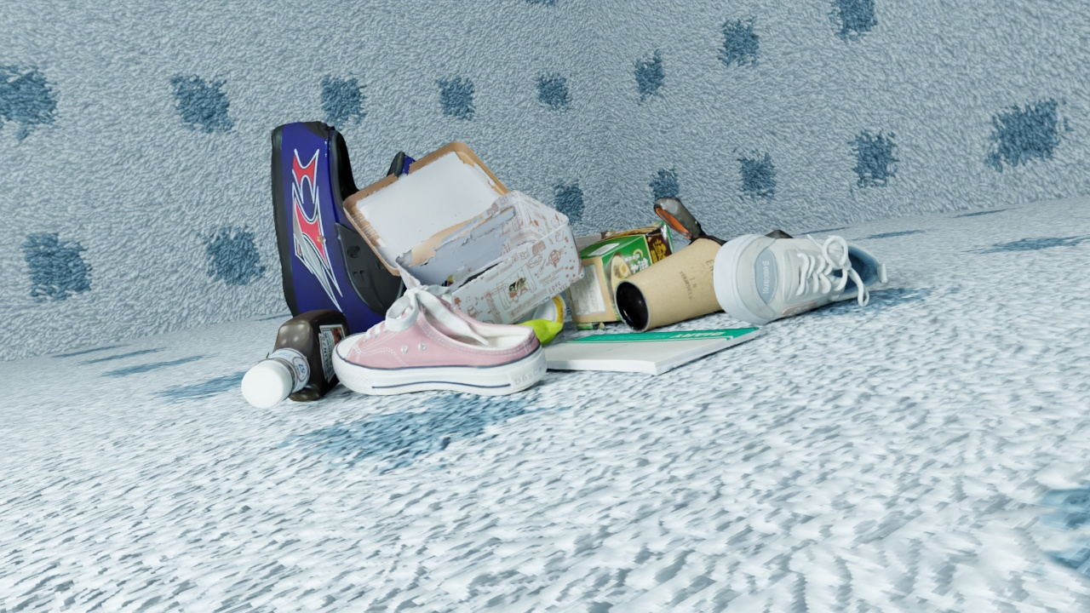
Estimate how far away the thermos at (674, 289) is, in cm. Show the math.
Edges: (615, 301), (712, 273)
Physical size across the view ≈ 11.3 cm
Size in pixels = √((712 − 615)² + (301 − 273)²) = 101 px
Focal length ≈ 780 px
Distance from the camera = focal length × physical size ÷ size in pixels = 780 × 11.3 ÷ 101 = 87.3 cm
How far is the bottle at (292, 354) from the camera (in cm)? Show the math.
Edges: (338, 311), (266, 408)
Physical size across the view ≈ 11.3 cm
Size in pixels = √((338 − 266)² + (408 − 311)²) = 121 px
Distance from the camera = focal length × physical size ÷ size in pixels = 780 × 11.3 ÷ 121 = 72.8 cm
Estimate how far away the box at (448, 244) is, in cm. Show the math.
Edges: (384, 176), (552, 297)
Physical size across the view ≈ 24.2 cm
Size in pixels = √((552 − 384)² + (297 − 176)²) = 207 px
Distance from the camera = focal length × physical size ÷ size in pixels = 780 × 24.2 ÷ 207 = 91.2 cm
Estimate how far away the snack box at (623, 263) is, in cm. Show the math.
Edges: (602, 232), (601, 327)
Physical size across the view ≈ 11.5 cm
Size in pixels = √((602 − 601)² + (327 − 232)²) = 95 px
Distance from the camera = focal length × physical size ÷ size in pixels = 780 × 11.5 ÷ 95 = 94.4 cm
